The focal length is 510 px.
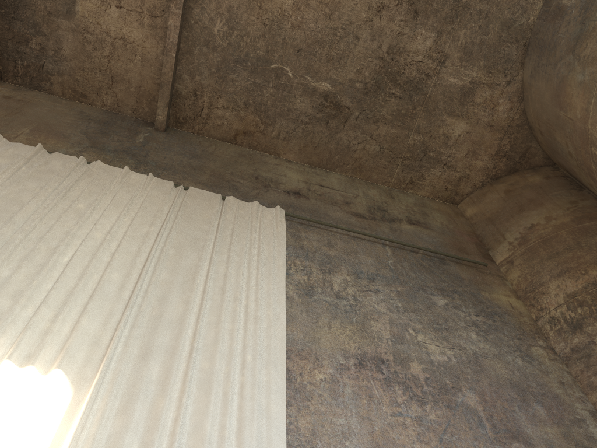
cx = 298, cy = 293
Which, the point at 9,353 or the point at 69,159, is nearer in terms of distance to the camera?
the point at 9,353

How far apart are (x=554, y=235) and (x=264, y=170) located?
5.24 meters

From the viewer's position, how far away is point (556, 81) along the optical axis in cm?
848

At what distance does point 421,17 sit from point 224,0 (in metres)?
3.50

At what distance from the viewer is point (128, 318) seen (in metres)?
4.92

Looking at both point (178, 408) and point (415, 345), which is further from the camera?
point (415, 345)

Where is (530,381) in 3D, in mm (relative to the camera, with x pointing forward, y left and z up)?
(6326, -2868, -1092)

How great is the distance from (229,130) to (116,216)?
14.6ft

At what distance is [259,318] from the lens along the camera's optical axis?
5.49m

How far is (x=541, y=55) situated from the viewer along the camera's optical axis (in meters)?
8.94

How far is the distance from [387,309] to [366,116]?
4.95 metres

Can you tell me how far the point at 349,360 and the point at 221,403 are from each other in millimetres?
1746

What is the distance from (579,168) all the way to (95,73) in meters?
8.82

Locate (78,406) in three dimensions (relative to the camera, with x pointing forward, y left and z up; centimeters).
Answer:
(398, 170, -88)

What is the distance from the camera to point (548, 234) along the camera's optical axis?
8.77 meters

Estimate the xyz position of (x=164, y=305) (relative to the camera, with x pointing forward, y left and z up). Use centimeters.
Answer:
(523, 136, -13)

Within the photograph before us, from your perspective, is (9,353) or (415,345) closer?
(9,353)

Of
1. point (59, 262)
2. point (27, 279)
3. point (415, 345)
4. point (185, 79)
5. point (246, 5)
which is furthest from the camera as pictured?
point (185, 79)

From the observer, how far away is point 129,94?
383 inches

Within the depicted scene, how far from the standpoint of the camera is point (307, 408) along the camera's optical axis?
4.86 metres

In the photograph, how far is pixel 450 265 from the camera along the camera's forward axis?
27.9 ft

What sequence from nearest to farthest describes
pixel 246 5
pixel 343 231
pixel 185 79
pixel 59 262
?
pixel 59 262 → pixel 343 231 → pixel 246 5 → pixel 185 79

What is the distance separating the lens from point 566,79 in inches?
321
